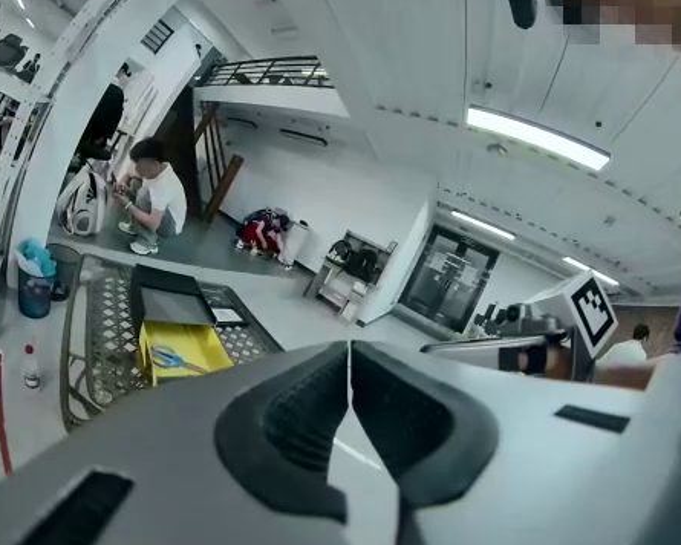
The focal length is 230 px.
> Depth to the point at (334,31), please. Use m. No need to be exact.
1.43 metres.
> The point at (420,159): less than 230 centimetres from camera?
No.
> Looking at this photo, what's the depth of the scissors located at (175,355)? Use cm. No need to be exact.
49 centimetres.
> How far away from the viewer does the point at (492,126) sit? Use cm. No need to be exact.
140 centimetres.
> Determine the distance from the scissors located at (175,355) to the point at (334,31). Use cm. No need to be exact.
262 centimetres.
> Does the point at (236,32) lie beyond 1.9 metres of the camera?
Yes.
